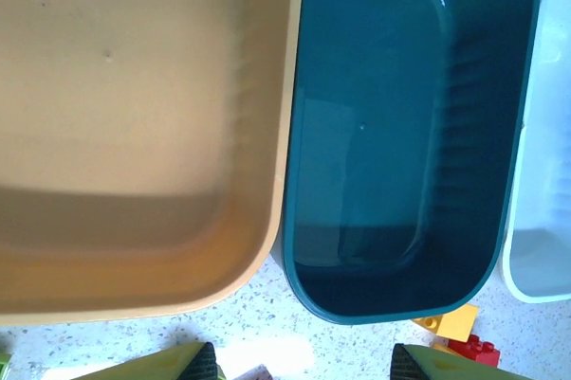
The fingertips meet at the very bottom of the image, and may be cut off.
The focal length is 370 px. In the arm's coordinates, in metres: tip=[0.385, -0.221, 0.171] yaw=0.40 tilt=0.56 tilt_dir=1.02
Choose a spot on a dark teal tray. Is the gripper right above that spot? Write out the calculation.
Dark teal tray: pixel (411, 85)
Where the gripper would land: (197, 252)
Gap right in the picture ≈ 0.165 m
Gap up in the picture ≈ 0.110 m
Picture right, in the arm's axes = (cos(yaw), sin(yaw)) = (cos(0.40), sin(0.40)) = (0.921, 0.389)
Picture up, in the arm's axes = (-sin(yaw), cos(yaw)) = (-0.389, 0.921)
Move = gap right × picture right + gap up × picture up = 0.165 × (0.921, 0.389) + 0.110 × (-0.389, 0.921) = (0.109, 0.165) m
Goal = tip + move = (0.385, -0.221) + (0.109, 0.165) = (0.494, -0.056) m
Length of the move = √(0.109² + 0.165²) = 0.198 m
Lined up (within 0.02 m)? 0.198 ≥ 0.02, so no
